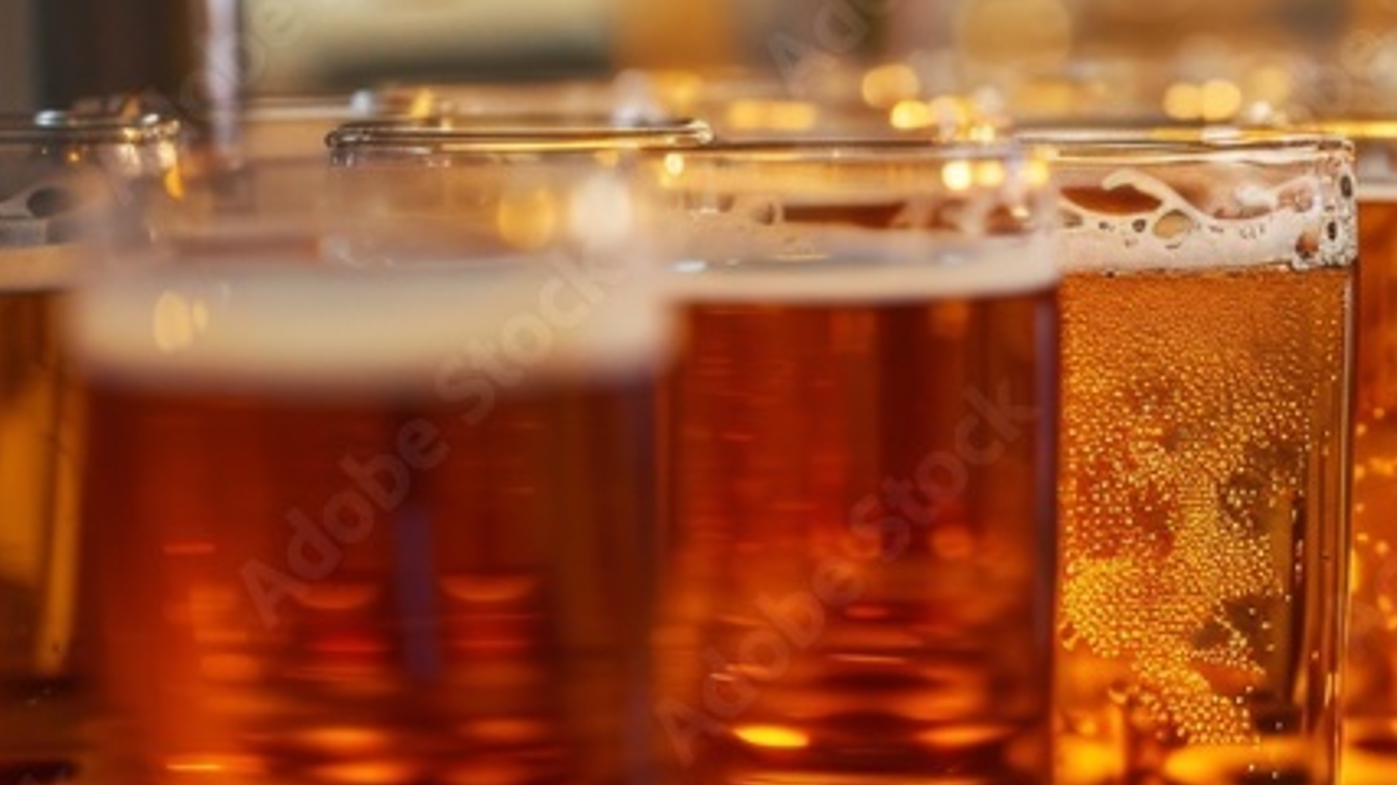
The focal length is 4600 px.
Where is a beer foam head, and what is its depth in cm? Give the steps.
Pixel: (368, 322)
Opposite edges: (67, 328), (669, 315)
Apparent size = sqrt((669 - 67)^2 + (328 - 315)^2) = 602 px
True size: about 7.1 cm
Distance from the camera = focal length * true size / apparent size = 4600 * 7.1 / 602 = 54.3 cm
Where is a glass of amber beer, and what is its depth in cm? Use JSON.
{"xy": [858, 662], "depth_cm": 63.1}
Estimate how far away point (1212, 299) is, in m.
0.70
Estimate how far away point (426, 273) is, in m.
0.54
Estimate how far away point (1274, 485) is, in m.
0.71
